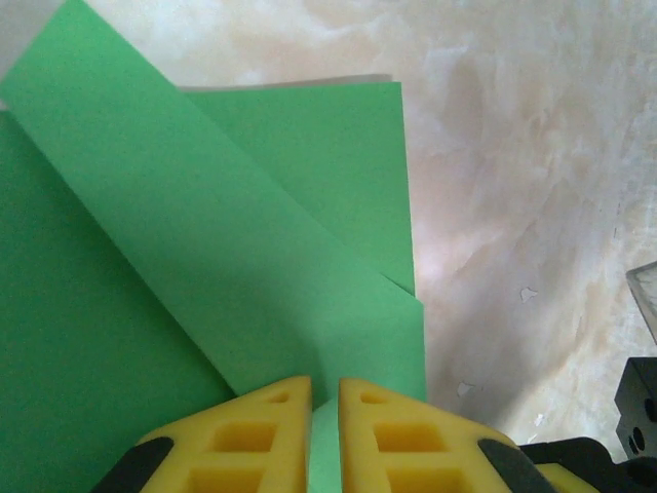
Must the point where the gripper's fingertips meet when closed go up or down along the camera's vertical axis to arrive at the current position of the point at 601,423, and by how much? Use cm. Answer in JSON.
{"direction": "down", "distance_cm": 8.3}

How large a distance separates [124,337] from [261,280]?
0.090 feet

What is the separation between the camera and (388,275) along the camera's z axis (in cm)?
11.0

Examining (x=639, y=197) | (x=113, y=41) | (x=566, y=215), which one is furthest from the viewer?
(x=639, y=197)

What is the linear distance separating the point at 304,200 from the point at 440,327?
2.70 inches

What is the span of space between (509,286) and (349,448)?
0.388ft

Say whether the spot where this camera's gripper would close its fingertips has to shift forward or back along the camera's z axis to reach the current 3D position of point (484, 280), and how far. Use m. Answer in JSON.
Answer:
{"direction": "forward", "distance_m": 0.050}

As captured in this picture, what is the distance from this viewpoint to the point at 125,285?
69mm

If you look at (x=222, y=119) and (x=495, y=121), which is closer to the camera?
(x=222, y=119)

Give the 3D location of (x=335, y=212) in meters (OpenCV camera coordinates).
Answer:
(0.003, -0.009, 0.095)

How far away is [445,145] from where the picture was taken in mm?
119

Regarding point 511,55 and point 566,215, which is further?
point 566,215

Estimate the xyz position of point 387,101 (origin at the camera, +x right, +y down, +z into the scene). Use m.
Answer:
(0.016, -0.036, 0.099)

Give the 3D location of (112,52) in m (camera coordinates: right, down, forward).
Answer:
(-0.032, -0.030, 0.060)

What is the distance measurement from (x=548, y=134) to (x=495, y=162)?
0.144 ft

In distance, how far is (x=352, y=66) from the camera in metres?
0.093

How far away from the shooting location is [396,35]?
0.100 metres

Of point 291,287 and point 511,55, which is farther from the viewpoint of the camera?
point 511,55

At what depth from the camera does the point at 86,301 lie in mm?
65

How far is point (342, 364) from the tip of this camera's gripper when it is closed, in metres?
0.010

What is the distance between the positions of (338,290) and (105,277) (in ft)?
0.167

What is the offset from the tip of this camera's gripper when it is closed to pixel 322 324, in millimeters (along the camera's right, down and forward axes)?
(-1, -17, 2)

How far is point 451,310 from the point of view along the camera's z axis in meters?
0.133

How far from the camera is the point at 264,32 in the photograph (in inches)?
3.05

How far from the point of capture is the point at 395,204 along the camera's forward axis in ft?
0.350

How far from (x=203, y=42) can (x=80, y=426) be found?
2.71 inches

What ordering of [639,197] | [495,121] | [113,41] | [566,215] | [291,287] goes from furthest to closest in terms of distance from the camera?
[639,197] → [566,215] → [495,121] → [291,287] → [113,41]
